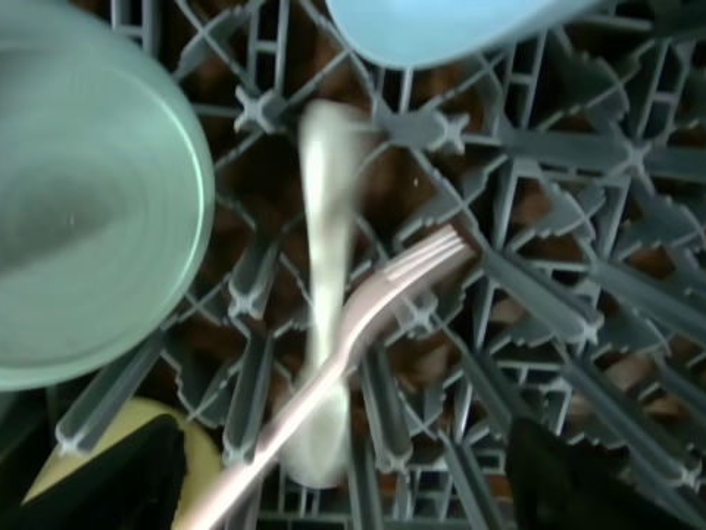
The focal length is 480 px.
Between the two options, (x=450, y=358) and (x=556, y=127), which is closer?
(x=556, y=127)

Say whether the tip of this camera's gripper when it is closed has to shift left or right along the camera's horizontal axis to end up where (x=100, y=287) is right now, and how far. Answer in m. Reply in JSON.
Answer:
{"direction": "left", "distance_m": 0.069}

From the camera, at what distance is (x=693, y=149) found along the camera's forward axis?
0.708 ft

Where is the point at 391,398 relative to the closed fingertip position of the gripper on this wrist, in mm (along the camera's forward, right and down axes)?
(88, 17, 16)

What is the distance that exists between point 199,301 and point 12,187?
0.392 feet

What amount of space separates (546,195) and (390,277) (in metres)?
0.08

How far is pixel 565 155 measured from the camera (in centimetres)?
20.4

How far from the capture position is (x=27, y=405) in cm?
21.6

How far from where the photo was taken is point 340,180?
19.1cm

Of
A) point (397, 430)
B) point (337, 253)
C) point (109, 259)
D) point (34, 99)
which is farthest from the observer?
point (337, 253)

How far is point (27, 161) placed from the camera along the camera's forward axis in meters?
0.11

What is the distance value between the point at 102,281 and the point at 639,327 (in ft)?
0.76

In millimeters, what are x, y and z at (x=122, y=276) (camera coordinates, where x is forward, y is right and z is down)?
(137, -67, 3)

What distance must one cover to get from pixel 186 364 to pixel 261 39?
5.86 inches

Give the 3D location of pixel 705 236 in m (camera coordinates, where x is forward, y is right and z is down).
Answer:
(0.229, 0.168, -0.014)

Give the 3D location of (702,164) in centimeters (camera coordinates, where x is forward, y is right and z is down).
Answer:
(21.4, 15.6, -4.5)

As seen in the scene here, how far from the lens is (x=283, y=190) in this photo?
213 mm

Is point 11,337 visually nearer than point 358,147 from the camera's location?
Yes

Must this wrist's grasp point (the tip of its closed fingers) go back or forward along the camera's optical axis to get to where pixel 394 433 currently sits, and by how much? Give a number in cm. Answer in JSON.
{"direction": "forward", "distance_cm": 6.9}

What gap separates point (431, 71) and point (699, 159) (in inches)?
5.01

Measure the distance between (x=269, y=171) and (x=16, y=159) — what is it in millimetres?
112

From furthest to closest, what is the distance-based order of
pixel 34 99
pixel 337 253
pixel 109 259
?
pixel 337 253 > pixel 109 259 > pixel 34 99

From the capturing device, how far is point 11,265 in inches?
4.47

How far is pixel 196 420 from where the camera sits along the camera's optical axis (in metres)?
0.22

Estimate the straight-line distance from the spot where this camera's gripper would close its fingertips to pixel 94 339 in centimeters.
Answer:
8.4

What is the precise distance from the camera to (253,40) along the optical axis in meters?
0.19
